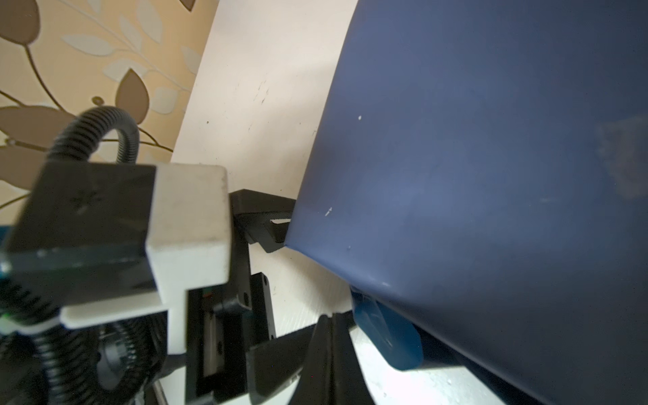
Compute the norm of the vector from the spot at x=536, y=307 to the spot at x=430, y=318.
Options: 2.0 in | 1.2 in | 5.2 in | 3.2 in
1.2 in
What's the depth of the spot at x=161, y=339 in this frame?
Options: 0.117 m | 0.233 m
0.117 m
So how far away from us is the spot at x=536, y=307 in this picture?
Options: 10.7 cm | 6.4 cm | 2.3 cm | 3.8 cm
6.4 cm
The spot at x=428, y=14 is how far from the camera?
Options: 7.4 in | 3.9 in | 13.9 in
3.9 in
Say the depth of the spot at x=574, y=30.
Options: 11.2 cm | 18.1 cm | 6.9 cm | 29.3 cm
6.9 cm
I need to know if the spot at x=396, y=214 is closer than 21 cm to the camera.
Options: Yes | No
Yes
